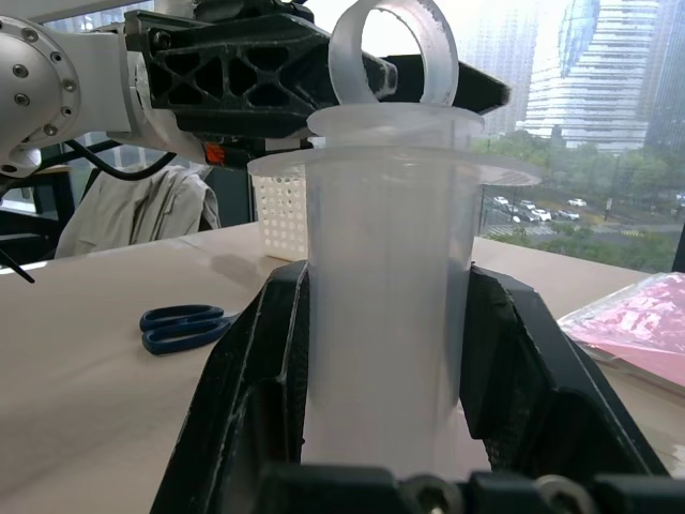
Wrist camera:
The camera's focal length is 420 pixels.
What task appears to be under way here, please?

Two robot grippers seem to be handling a translucent plastic cylinder together, perhaps to fit or remove its ringed top.

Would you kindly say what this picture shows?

It shows two black robot grippers working with a translucent plastic cylinder above a pale table beside a large city-view window.

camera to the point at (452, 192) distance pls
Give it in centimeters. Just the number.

7.5

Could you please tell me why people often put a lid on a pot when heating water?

A lid keeps heat and steam in, so the water boils sooner.

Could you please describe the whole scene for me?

A black gripper in the foreground holds a translucent plastic cylinder with a wide rim, while another robot arm's black gripper is at the ring on top of it. Dark blue scissors, a cream perforated basket and a pink plastic package rest on the pale table. Behind them are a garment draped over something and a large window looking out on trees, parked cars and tall buildings.

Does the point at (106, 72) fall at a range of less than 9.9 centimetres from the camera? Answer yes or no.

no

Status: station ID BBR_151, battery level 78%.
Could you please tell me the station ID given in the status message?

It is BBR_151.

